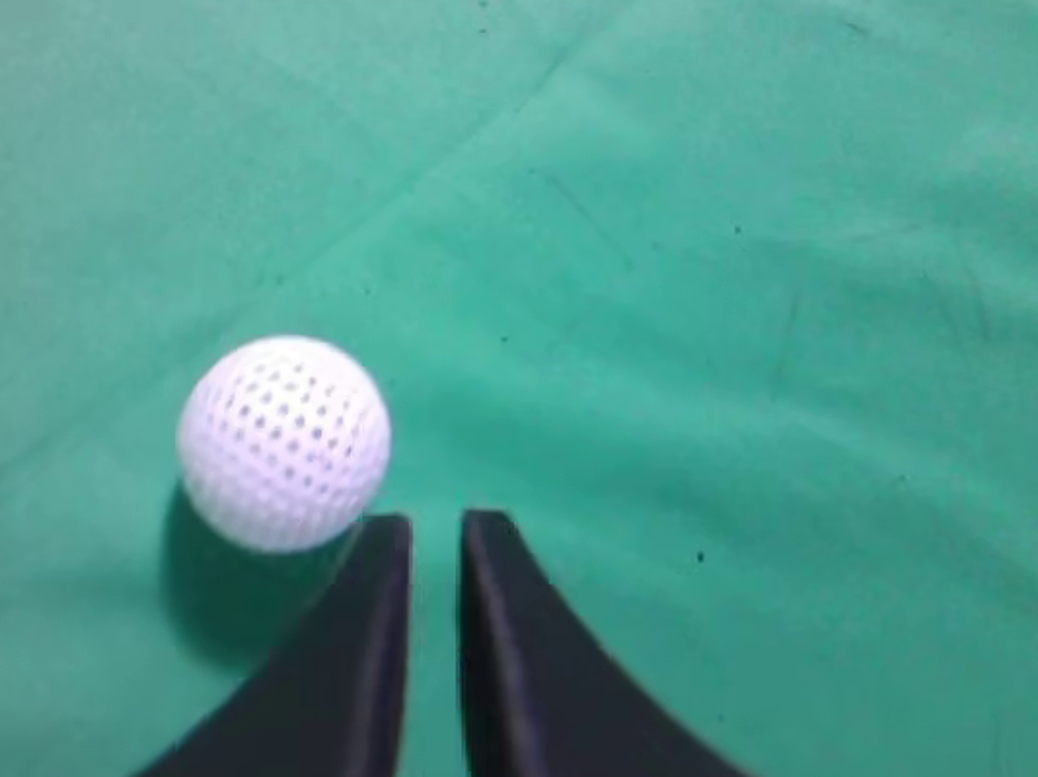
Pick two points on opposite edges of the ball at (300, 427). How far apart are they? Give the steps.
Real size: about 3.9 cm
Opposite edges: (206, 521), (362, 366)
Apparent size = sqrt((362 - 206)^2 + (521 - 366)^2) = 220 px
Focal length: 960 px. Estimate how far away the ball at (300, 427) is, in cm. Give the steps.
Depth = focal length * real size / apparent size = 960 * 3.9 / 220 = 17.0 cm
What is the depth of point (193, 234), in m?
0.206
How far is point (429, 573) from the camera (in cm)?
20.2
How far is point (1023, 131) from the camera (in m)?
0.230
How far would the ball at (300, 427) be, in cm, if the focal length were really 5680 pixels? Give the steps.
Depth = focal length * real size / apparent size = 5680 * 3.9 / 220 = 100.7 cm
